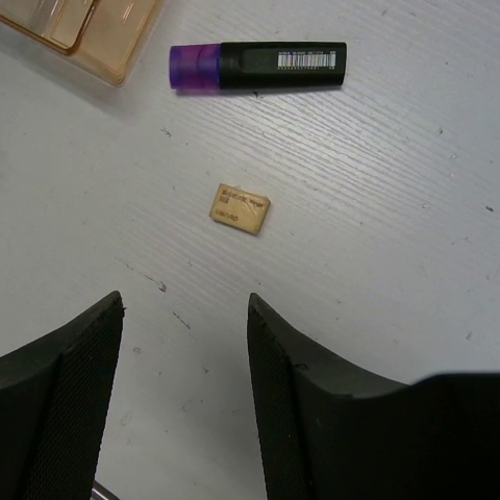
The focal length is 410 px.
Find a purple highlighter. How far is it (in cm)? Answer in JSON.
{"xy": [246, 65], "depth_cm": 24.1}
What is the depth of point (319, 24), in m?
0.243
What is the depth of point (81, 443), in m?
0.098
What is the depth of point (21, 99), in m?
0.294
